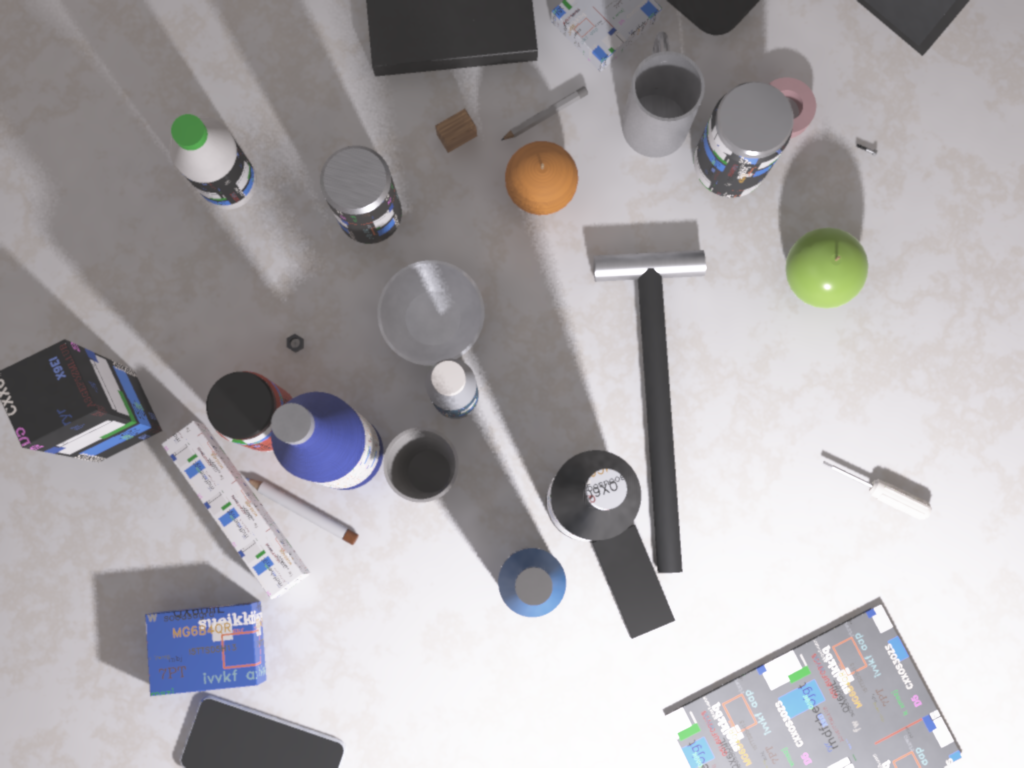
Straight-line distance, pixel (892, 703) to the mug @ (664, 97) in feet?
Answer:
Approximately 2.1 ft.
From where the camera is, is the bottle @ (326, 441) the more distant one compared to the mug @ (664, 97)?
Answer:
No.
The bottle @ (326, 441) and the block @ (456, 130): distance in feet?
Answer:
Approximately 1.3 ft.
